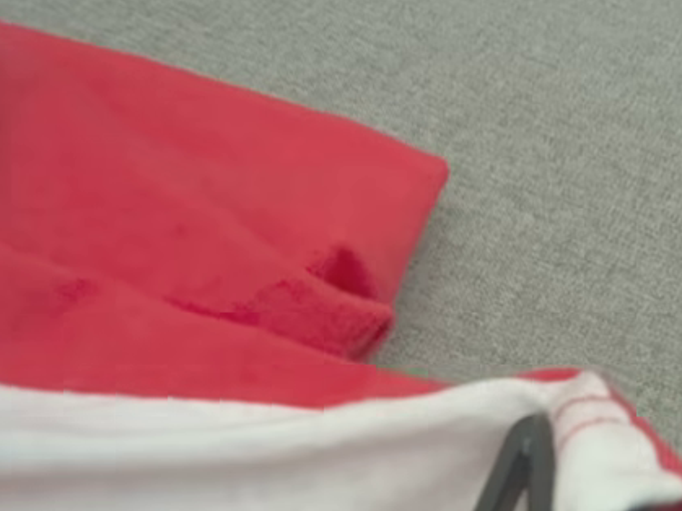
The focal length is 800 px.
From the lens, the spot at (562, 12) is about 10 in away.
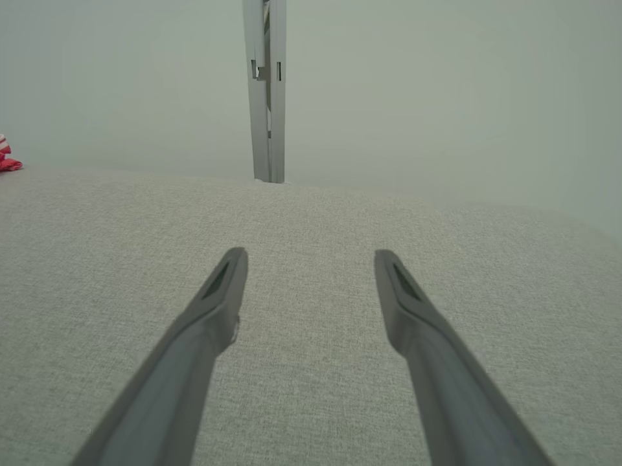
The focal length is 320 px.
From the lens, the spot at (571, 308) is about 11 in away.
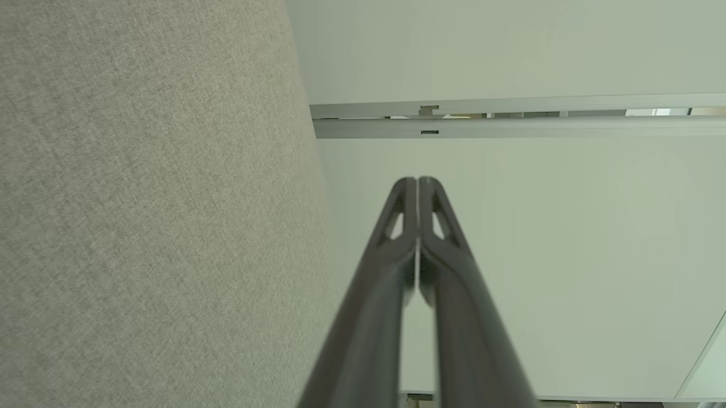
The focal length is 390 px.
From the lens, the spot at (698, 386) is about 40 in away.
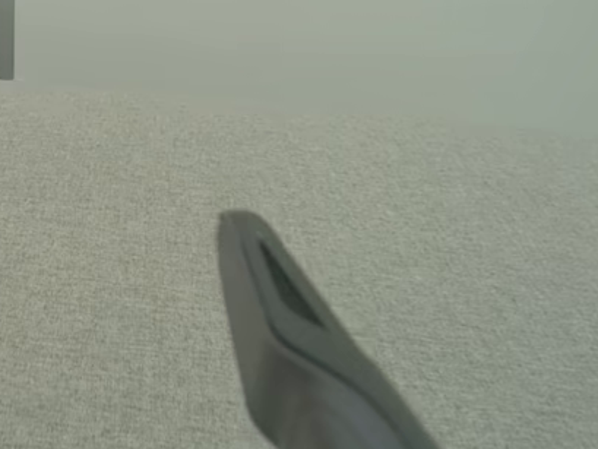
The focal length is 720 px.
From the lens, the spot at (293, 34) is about 30 in away.
